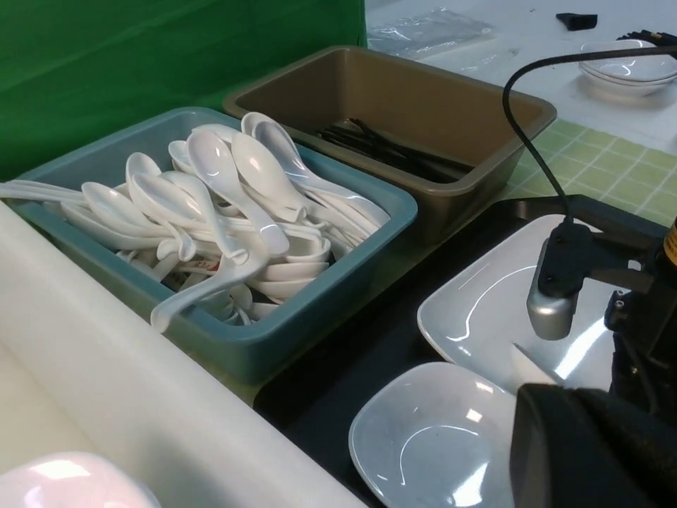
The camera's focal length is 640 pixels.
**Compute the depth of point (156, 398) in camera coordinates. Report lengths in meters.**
0.332

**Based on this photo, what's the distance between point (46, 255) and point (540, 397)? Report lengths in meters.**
0.370

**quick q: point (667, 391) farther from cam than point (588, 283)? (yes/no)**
no

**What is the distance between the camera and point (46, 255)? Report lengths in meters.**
0.398

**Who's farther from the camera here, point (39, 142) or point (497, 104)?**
point (497, 104)

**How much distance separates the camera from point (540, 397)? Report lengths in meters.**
0.096

